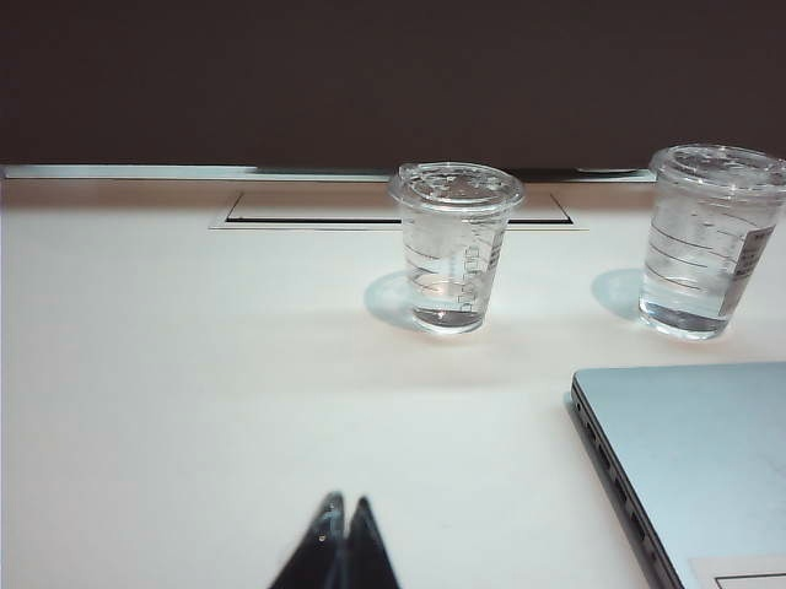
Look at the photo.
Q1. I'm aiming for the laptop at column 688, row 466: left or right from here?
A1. Right.

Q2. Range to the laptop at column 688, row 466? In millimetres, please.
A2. 279 mm or so.

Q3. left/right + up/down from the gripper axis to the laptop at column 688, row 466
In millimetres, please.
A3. Move the gripper 150 mm right and 131 mm down.

